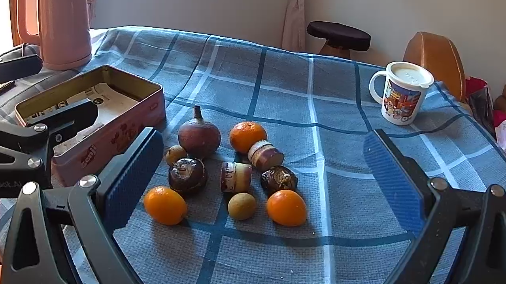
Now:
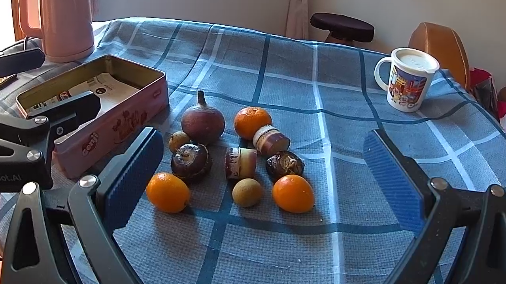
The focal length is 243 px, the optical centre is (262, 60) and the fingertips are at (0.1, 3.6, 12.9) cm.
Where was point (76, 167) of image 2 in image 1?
[75, 177]
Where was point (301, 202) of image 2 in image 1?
[295, 215]
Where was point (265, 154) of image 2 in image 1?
[260, 168]
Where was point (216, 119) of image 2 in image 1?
[212, 134]
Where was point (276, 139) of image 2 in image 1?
[270, 154]
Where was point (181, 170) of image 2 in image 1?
[178, 184]
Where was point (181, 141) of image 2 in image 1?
[178, 155]
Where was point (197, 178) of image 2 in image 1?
[194, 191]
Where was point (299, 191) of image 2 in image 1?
[292, 205]
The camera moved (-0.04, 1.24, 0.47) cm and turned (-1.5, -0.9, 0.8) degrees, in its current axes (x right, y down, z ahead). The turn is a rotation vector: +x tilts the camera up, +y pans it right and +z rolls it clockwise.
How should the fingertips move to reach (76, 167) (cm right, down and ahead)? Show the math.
Match in image 1: (75, 177)
Lens distortion: too large to triangulate
Depth by eye ≈ 17.9 cm
Right of the camera ≈ -19.4 cm
Down from the camera ≈ 11.2 cm
From the fingertips = (right, down, depth) − fingertips = (-19.4, 11.2, 17.9) − (0.1, 3.6, 12.9) = (-19.5, 7.6, 5.0) cm
If I closed now, would that point be between the fingertips? no
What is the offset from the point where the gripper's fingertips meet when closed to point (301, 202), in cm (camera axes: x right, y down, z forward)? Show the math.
Match in image 1: (295, 215)
Lens distortion: too large to triangulate
Depth by eye ≈ 18.8 cm
Right of the camera ≈ 3.5 cm
Down from the camera ≈ 12.7 cm
From the fingertips = (right, down, depth) − fingertips = (3.5, 12.7, 18.8) − (0.1, 3.6, 12.9) = (3.4, 9.1, 5.9) cm
If I closed now, would that point be between the fingertips? no
